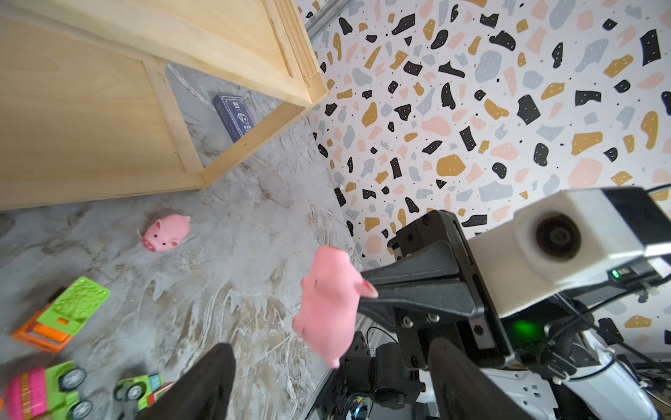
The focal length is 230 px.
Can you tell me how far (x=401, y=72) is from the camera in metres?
0.601

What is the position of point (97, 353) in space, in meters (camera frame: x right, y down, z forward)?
(-0.208, 0.112, 0.208)

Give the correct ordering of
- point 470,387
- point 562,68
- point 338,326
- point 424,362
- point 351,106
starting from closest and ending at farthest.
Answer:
1. point 470,387
2. point 338,326
3. point 424,362
4. point 562,68
5. point 351,106

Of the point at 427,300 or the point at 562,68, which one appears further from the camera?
the point at 562,68

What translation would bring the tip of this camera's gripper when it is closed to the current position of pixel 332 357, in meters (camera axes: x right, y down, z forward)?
(0.000, 0.007, 0.008)

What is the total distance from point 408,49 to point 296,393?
0.723 metres

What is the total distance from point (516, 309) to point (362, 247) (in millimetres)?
617

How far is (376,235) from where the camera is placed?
72.4cm

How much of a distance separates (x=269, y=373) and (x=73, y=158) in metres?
0.326

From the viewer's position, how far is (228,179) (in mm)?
384

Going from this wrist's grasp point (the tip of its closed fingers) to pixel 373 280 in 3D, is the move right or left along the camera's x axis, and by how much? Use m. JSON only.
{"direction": "right", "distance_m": 0.024}

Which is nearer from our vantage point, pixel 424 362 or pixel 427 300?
pixel 427 300

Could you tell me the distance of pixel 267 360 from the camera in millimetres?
343

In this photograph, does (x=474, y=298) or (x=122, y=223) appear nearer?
(x=474, y=298)

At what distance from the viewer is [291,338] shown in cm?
39.1

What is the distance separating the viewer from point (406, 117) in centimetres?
61.7

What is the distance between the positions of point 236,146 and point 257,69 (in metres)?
0.131

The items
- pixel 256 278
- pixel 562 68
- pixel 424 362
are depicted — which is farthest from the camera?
pixel 562 68

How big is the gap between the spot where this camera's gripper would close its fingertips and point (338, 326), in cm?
0.9

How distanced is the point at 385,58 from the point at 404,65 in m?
0.056

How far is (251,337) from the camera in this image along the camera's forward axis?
333mm

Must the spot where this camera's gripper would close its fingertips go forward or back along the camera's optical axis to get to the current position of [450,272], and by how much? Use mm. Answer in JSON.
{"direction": "forward", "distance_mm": 53}

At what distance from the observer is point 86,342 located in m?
0.205

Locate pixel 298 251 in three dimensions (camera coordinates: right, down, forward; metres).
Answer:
(-0.066, 0.062, 0.472)

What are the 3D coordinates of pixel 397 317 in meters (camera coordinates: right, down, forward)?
(0.046, 0.066, 0.166)

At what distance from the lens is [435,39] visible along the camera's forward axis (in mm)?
555

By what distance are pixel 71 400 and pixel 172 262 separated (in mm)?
132
